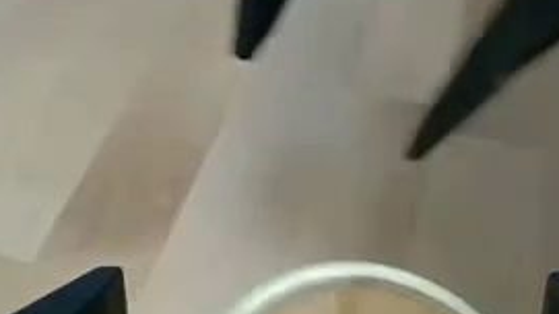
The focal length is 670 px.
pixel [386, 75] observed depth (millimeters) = 317
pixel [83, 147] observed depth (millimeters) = 295
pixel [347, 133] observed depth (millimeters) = 295
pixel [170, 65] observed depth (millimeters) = 327
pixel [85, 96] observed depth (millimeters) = 316
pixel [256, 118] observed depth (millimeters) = 302
